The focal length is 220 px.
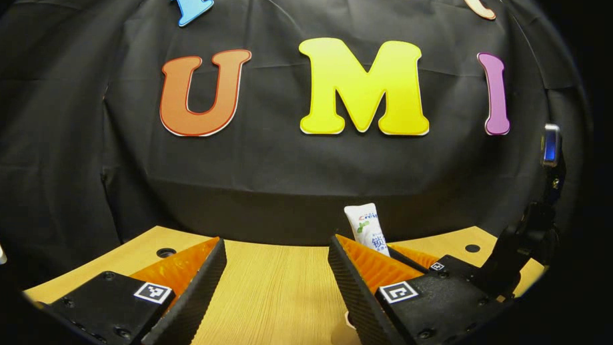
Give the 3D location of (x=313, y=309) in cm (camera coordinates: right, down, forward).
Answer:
(2.2, 27.3, 30.1)

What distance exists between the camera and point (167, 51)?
1.481 feet

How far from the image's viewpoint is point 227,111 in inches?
18.88

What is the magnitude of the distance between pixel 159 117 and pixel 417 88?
27.99 inches

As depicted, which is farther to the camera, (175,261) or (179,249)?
(179,249)

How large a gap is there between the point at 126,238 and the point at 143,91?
55.9cm

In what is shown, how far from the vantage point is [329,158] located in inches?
19.29

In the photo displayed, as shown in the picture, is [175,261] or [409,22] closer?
[175,261]

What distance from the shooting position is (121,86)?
0.428m

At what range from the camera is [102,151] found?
433 millimetres

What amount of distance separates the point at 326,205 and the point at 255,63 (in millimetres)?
444

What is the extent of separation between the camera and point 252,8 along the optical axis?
0.448 m

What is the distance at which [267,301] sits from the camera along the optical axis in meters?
0.314

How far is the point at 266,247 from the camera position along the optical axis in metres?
0.509

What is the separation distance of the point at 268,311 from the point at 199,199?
1.166 feet

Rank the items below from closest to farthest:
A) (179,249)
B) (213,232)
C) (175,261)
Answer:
(175,261) → (179,249) → (213,232)

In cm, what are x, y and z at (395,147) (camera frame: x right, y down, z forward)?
(21.8, -6.5, 48.7)

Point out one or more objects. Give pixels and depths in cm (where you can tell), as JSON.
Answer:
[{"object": "desktop", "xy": [271, 293], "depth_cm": 33.6}, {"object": "pale cup", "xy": [346, 338]}]
